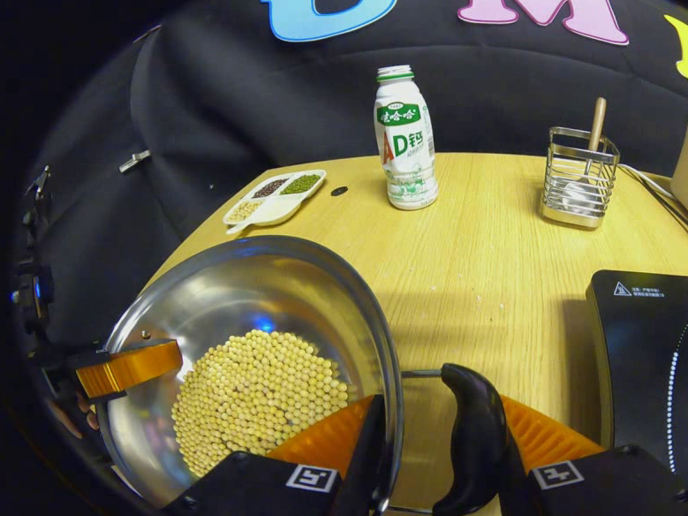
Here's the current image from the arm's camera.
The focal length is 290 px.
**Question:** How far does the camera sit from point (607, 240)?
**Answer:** Close to 202 millimetres.

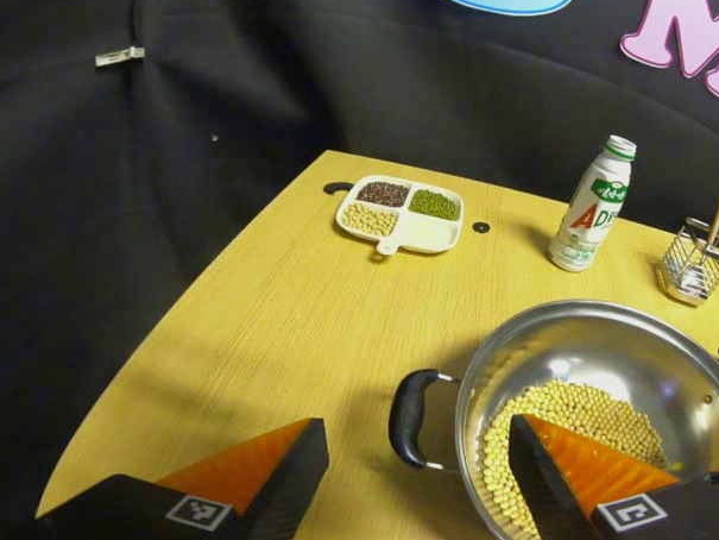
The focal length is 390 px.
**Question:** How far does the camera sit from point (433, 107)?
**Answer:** Close to 611 millimetres.

